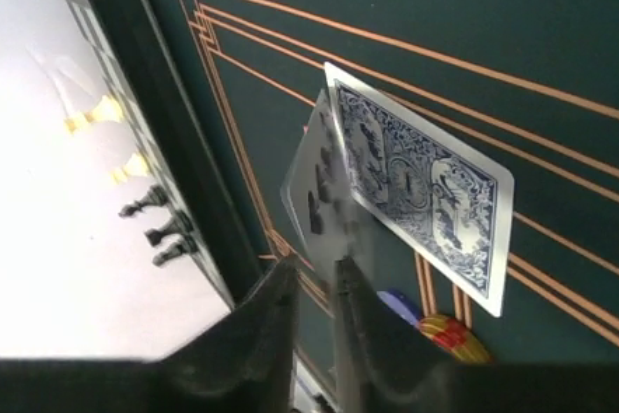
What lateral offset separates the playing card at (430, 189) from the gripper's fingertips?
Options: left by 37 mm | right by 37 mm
right by 37 mm

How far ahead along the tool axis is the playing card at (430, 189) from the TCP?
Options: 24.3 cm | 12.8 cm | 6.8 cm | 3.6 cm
3.6 cm

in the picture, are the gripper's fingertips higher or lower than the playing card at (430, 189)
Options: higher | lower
lower

